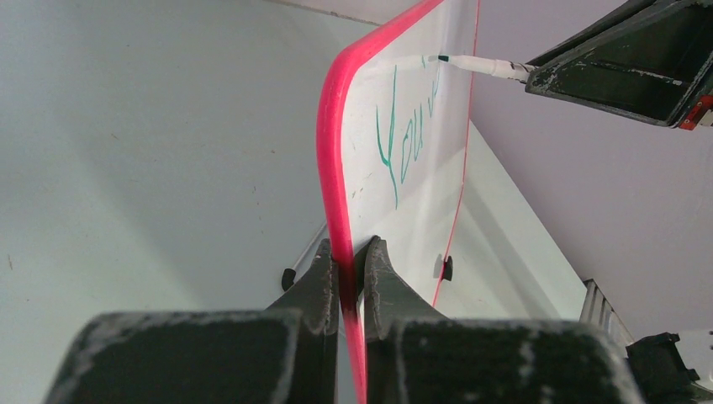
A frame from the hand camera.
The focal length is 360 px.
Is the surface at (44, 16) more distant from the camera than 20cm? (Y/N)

Y

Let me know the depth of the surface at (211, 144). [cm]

34.5cm

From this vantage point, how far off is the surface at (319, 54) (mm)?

555mm

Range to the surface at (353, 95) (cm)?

10.6cm

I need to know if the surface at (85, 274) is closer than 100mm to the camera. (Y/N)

N

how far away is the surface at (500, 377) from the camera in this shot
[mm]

31mm

